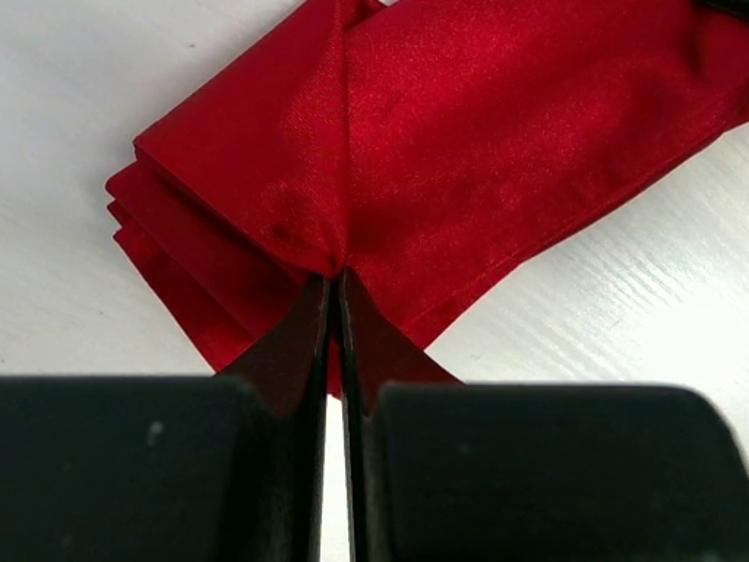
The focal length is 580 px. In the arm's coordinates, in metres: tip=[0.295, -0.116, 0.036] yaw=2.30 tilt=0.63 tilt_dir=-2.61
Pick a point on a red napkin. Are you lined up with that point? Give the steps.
Red napkin: pixel (420, 141)
Going straight down, the gripper lands at: (320, 250)
Offset right in the image ≈ 0.027 m
Offset up in the image ≈ 0.035 m
Image right, in the arm's axes = (cos(yaw), sin(yaw)) = (cos(2.30), sin(2.30)) = (-0.666, 0.746)
Image up, in the arm's axes = (-sin(yaw), cos(yaw)) = (-0.746, -0.666)
Move = offset right × image right + offset up × image up = 0.027 × (-0.666, 0.746) + 0.035 × (-0.746, -0.666) = (-0.044, -0.003) m
New position = tip + move = (0.295, -0.116) + (-0.044, -0.003) = (0.251, -0.119) m
Length of the move = √((-0.044)² + (-0.003)²) = 0.044 m
Lined up (within 0.02 m)? 0.044 ≥ 0.02, so no
